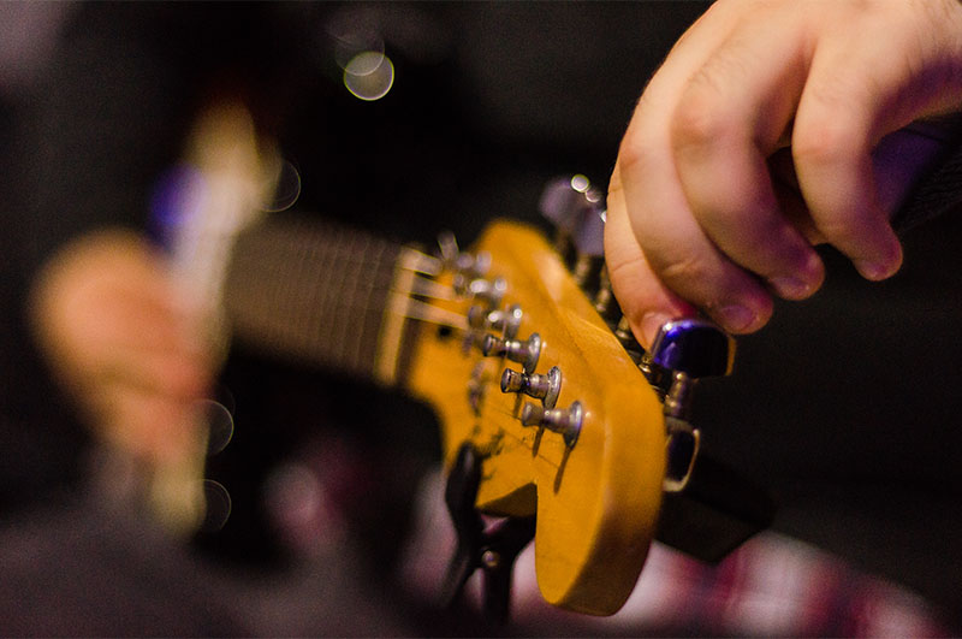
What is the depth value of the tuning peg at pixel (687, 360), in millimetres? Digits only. 237
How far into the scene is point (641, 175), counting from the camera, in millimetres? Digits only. 240
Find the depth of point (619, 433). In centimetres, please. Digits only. 23.3
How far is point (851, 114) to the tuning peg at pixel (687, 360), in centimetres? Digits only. 7.9
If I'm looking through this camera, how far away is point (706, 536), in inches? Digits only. 11.2
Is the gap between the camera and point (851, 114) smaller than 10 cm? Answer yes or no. no
